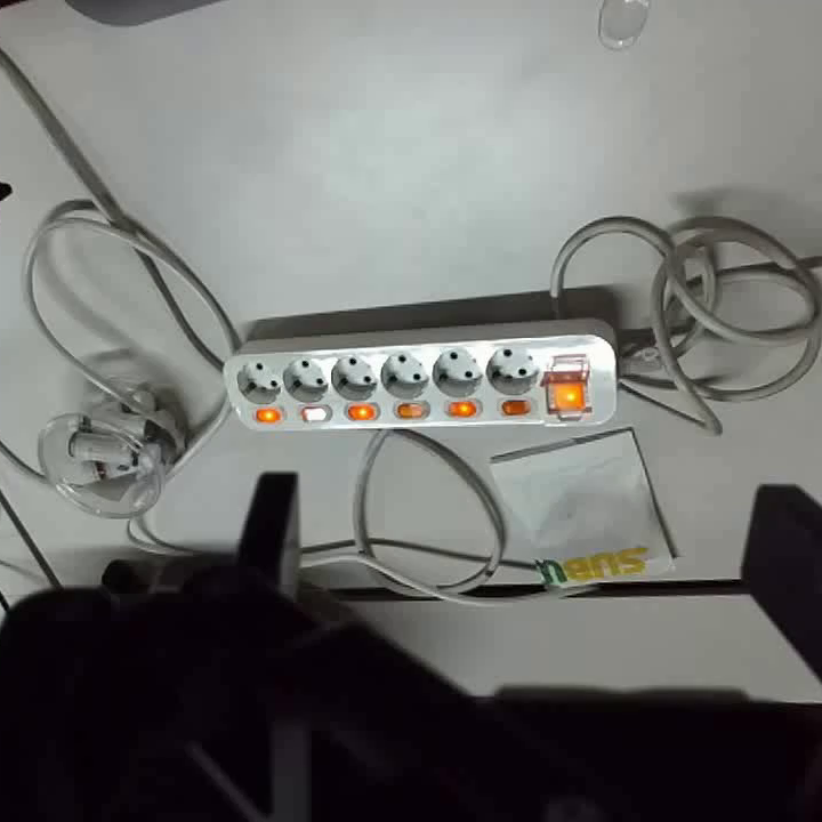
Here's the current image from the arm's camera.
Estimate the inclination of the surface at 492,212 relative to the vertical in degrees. 90°
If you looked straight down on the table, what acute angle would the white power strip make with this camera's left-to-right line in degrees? 10°
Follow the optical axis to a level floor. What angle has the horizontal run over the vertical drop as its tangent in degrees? 37°
